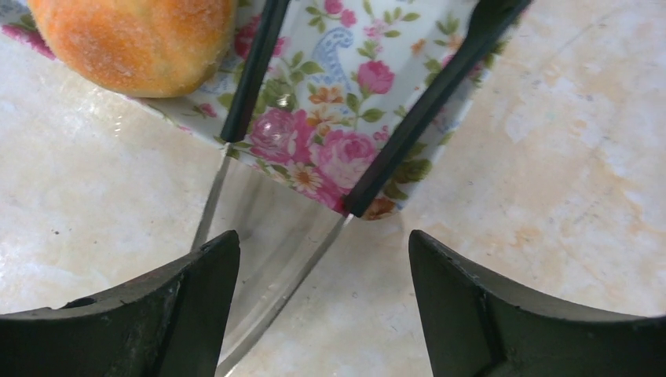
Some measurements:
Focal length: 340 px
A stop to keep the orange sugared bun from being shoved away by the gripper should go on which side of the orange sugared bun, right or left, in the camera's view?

Left.

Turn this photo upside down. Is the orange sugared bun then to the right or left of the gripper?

Right.

